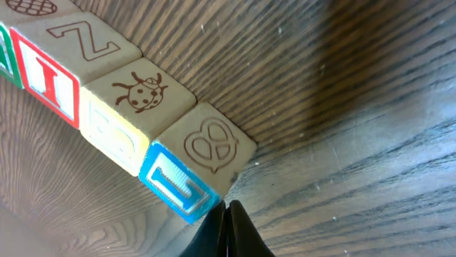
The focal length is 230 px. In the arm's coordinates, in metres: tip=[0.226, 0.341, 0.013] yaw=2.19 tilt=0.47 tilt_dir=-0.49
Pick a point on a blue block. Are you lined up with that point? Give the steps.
Blue block: pixel (174, 187)
Where the gripper would land: (245, 173)
Offset right in the image ~ -0.015 m
Offset up in the image ~ 0.018 m (as if seen from straight overhead; perspective puts the point's pixel below the landing spot)
Image right, in the arm's axes = (cos(yaw), sin(yaw)) = (cos(2.19), sin(2.19)) = (-0.580, 0.814)
Image up, in the arm's axes = (-sin(yaw), cos(yaw)) = (-0.814, -0.580)
Move = offset right * image right + offset up * image up = -0.015 * (-0.580, 0.814) + 0.018 * (-0.814, -0.580) = (-0.006, -0.023) m
Target = tip + move = (0.226, 0.341) + (-0.006, -0.023) = (0.220, 0.318) m
Length of the move = sqrt((-0.006)**2 + (-0.023)**2) = 0.024 m
Lined up (within 0.02 m)? 0.024 >= 0.02, so no
